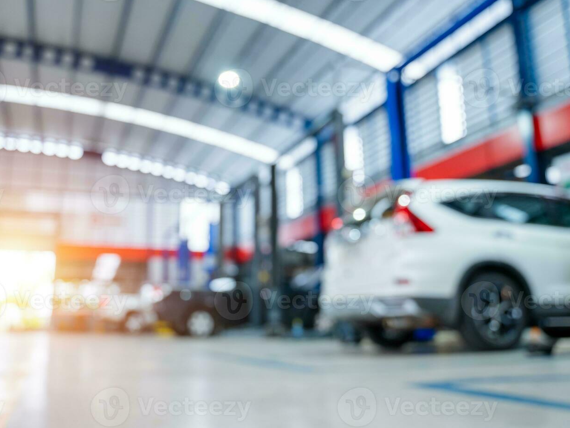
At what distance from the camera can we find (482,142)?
10830 millimetres

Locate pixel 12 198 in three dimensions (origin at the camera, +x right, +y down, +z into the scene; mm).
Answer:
(-14177, -821, 26284)

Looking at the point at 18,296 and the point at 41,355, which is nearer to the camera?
the point at 41,355

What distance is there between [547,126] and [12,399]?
955 centimetres

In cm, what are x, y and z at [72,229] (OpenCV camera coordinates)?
(-1021, 73, 2432)

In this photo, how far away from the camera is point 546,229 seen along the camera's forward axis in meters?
4.83

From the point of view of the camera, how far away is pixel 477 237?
14.9 ft

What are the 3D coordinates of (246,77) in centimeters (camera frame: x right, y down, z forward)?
(-127, -452, 1698)

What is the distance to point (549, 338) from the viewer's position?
479cm

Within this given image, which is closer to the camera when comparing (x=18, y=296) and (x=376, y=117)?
(x=18, y=296)

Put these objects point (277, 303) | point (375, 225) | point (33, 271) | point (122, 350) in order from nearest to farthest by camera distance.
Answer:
1. point (375, 225)
2. point (122, 350)
3. point (277, 303)
4. point (33, 271)

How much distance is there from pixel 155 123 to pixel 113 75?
183 inches

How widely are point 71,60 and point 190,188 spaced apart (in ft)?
37.0

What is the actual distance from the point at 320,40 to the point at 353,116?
3.12m

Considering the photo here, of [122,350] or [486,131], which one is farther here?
[486,131]

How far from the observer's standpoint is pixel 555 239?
4823 mm

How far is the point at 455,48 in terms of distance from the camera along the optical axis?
472 inches

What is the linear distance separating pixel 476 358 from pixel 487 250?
1.04 metres

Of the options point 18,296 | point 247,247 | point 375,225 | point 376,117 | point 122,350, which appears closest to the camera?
point 375,225

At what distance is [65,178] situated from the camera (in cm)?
2596

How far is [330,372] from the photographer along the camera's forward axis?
3064mm

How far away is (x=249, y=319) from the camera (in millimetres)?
13736

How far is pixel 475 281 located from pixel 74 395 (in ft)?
11.4
